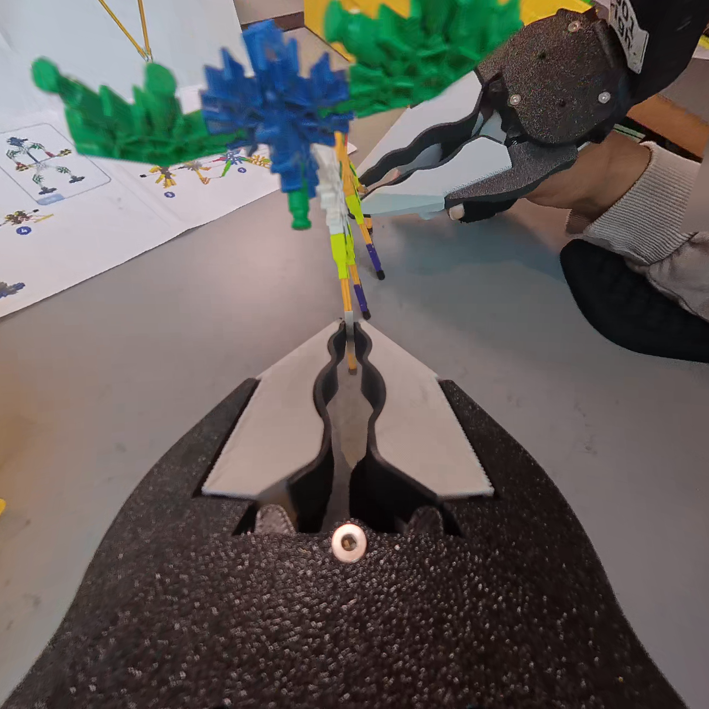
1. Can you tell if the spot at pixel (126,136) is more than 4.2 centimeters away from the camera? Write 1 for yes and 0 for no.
1
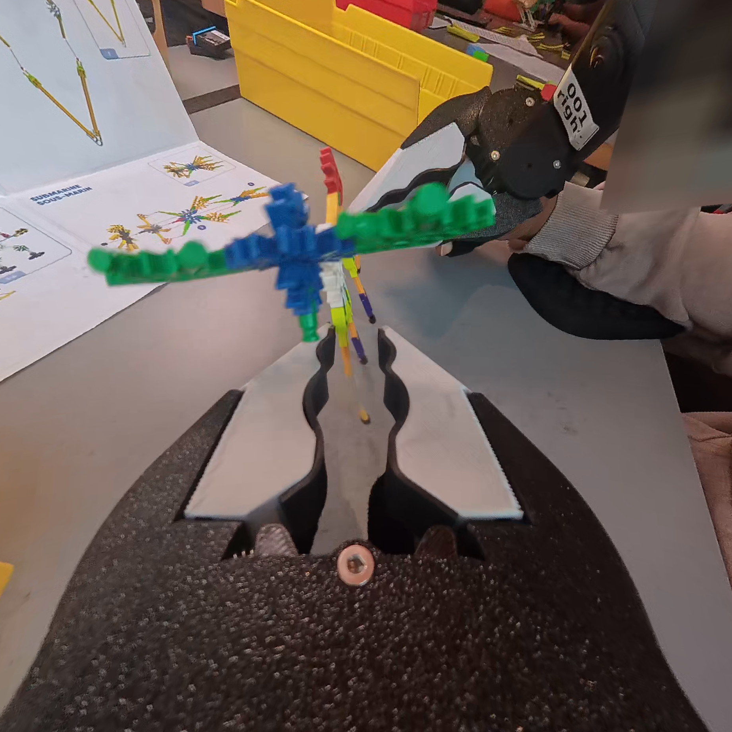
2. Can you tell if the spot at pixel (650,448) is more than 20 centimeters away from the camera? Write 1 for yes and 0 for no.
1
